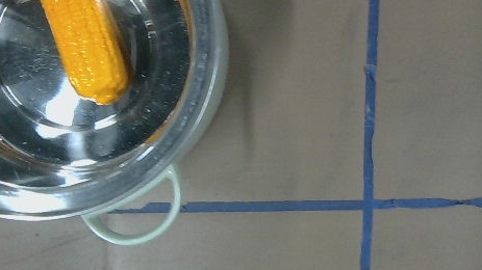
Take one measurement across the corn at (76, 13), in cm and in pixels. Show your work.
True span ≈ 4.2 cm
Opposite edges: (49, 23), (104, 4)
Span in the image = √((104 − 49)² + (23 − 4)²) = 58 px
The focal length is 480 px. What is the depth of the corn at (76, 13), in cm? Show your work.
Depth = focal length × true span ÷ span in the image = 480 × 4.2 ÷ 58 = 34.8 cm
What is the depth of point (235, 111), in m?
0.446
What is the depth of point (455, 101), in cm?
45.6
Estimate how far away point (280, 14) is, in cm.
43.8
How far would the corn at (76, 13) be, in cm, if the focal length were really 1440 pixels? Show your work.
Depth = focal length × true span ÷ span in the image = 1440 × 4.2 ÷ 58 = 104.3 cm
